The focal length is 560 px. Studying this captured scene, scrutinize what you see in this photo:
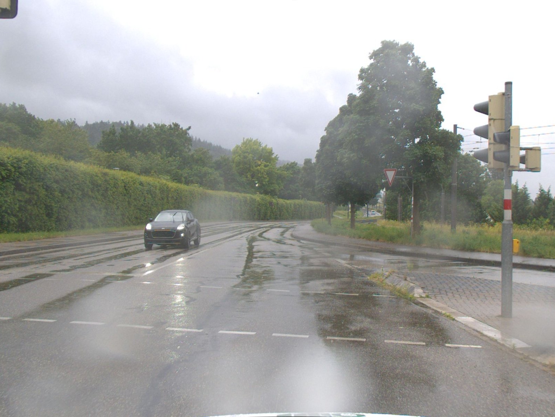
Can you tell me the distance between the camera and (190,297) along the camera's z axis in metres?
9.88

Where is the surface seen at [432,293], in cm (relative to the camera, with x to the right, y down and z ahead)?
(292, 152, 1054)

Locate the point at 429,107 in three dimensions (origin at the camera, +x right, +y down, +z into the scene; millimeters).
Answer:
(7010, -4429, 25678)

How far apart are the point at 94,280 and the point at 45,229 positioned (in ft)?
62.5

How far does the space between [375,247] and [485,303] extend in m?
14.8

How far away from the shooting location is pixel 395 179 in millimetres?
24638

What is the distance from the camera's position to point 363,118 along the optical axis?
2639cm

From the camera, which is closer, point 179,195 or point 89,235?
point 89,235

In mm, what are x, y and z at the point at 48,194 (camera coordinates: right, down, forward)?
(-11820, -702, 29170)

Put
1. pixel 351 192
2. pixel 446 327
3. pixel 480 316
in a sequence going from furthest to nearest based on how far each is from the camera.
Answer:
pixel 351 192
pixel 480 316
pixel 446 327

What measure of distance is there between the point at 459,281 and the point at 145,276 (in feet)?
22.7

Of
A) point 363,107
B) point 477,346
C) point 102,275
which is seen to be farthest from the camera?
point 363,107

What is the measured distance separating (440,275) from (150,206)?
3826 cm

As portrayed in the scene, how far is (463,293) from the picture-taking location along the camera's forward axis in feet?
34.6

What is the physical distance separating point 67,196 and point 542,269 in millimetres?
24324

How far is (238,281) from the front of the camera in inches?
485

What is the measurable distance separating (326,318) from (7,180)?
2290 cm

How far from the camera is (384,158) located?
86.5 feet

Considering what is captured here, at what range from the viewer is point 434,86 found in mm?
25617

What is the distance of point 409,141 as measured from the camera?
1135 inches

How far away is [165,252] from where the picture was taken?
2031cm

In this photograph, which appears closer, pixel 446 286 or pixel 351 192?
pixel 446 286
